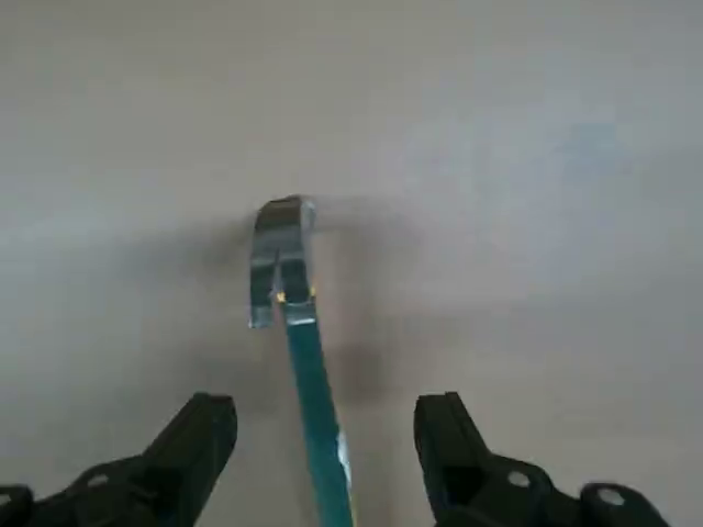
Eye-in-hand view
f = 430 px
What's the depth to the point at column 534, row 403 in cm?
26.6 cm

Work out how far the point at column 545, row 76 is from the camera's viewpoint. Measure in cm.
24.4 cm

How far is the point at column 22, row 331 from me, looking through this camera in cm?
25.8 cm

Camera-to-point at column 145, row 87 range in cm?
24.3 cm

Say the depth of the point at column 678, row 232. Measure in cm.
25.5 cm

